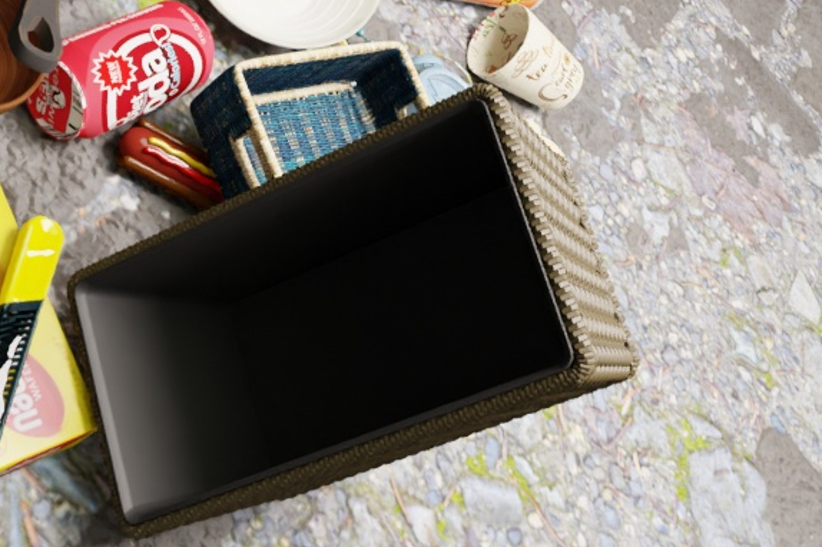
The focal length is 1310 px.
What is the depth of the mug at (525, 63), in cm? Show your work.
Endpoints: (474, 31), (582, 85)
Actual span: about 12.3 cm
Span in pixels = sqrt((582 - 474)^2 + (85 - 31)^2) = 121 px
Distance = focal length * actual span / span in pixels = 1310 * 12.3 / 121 = 133.2 cm
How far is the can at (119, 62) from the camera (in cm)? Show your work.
Endpoints: (29, 111), (210, 31)
Actual span: about 14.9 cm
Span in pixels = sqrt((210 - 29)^2 + (111 - 31)^2) = 198 px
Distance = focal length * actual span / span in pixels = 1310 * 14.9 / 198 = 98.6 cm
